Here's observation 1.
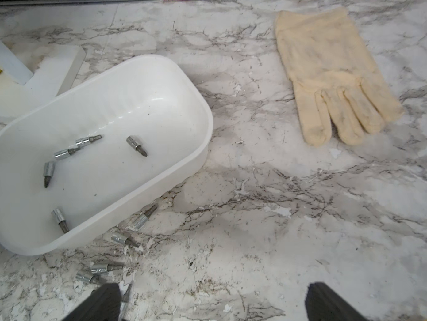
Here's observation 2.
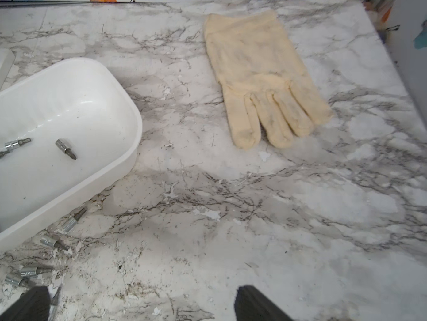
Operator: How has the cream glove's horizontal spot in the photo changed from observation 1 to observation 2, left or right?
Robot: left
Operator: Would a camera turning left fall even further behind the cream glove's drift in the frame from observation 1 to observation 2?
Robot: no
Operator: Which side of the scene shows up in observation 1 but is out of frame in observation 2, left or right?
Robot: left
